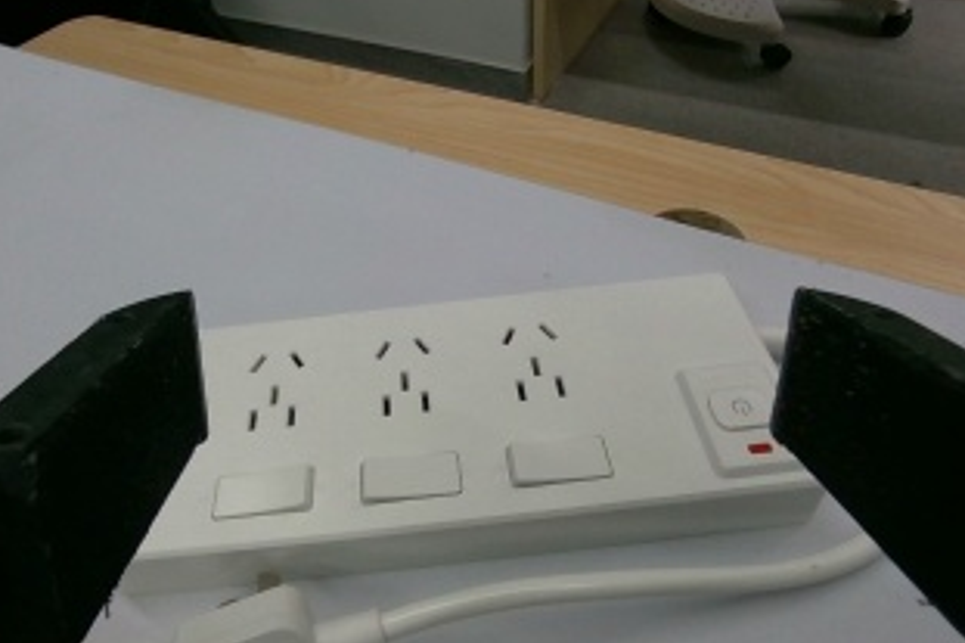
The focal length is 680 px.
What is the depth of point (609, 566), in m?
0.20
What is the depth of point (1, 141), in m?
0.41
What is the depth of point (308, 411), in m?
0.22
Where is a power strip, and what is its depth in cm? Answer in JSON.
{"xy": [519, 424], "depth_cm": 21.0}
